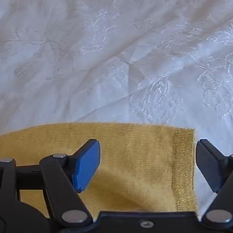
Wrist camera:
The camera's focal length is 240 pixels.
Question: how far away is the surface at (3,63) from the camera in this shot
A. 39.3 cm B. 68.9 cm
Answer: A

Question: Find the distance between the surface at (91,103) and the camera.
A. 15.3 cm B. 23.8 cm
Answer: B

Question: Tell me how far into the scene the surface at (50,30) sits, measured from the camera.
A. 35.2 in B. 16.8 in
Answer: B

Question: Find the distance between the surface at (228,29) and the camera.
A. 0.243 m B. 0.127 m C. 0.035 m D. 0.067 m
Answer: A

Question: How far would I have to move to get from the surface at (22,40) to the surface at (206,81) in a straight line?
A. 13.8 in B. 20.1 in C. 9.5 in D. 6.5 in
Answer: A

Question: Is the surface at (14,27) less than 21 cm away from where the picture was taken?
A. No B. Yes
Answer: A

